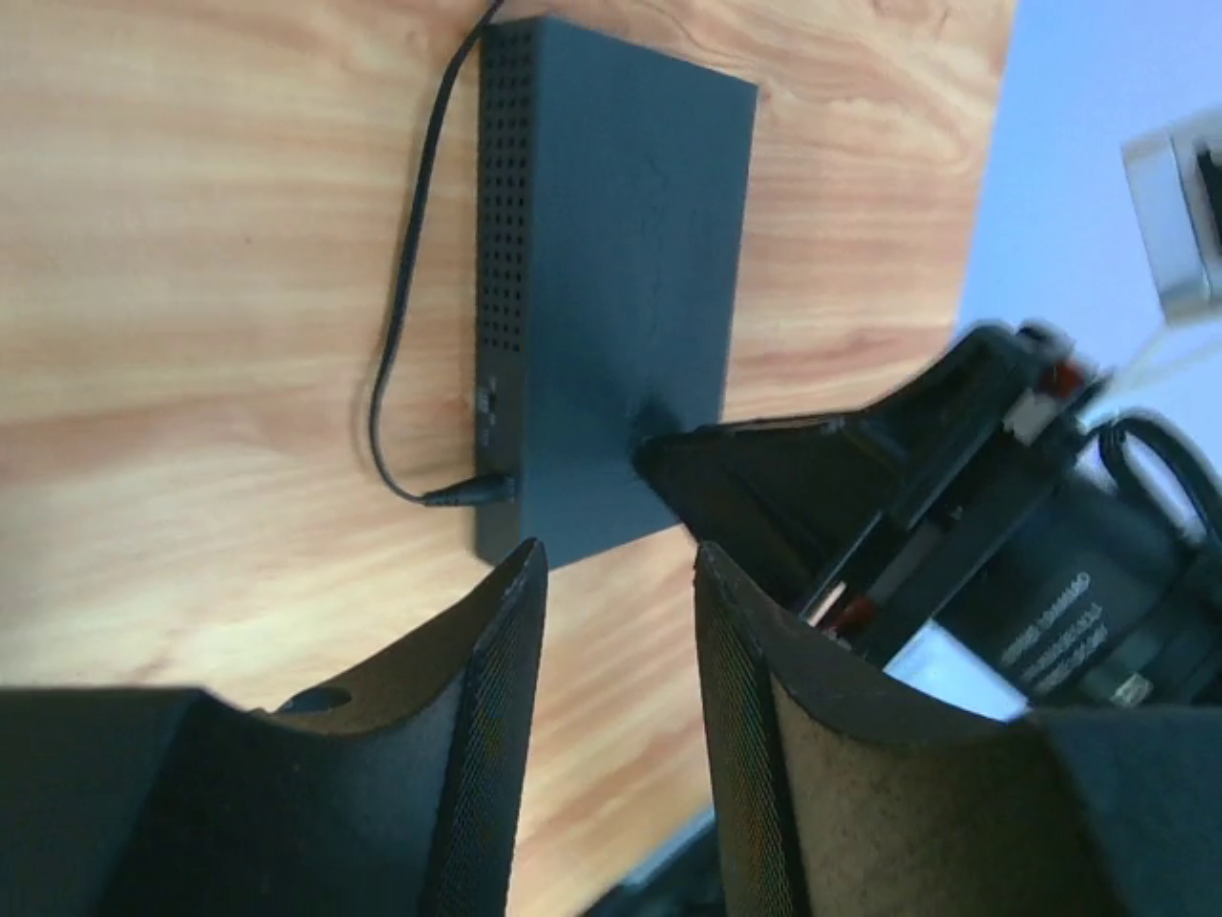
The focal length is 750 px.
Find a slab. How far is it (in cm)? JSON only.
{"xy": [611, 249], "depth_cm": 22.4}
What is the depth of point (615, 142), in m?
0.214
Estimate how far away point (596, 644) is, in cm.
31.0
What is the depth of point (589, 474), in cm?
24.3
